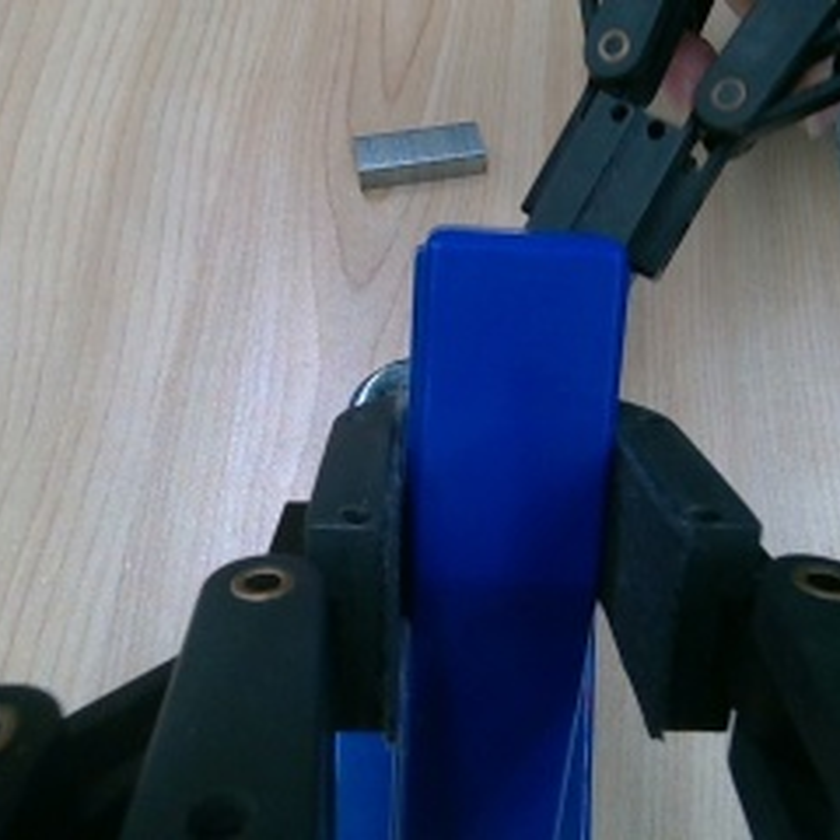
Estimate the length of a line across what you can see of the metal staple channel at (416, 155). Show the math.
True span ~ 3.5 cm
Edge pixels: (359, 163), (484, 147)
Span in the image = sqrt((484 - 359)**2 + (163 - 147)**2) = 126 px
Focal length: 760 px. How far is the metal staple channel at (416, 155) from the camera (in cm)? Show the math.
Distance = focal length * true span / span in the image = 760 * 3.5 / 126 = 21.1 cm
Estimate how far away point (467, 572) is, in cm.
7.9
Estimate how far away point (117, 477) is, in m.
0.18
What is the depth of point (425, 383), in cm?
7.6
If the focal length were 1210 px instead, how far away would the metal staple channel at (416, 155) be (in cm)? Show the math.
Distance = focal length * true span / span in the image = 1210 * 3.5 / 126 = 33.6 cm
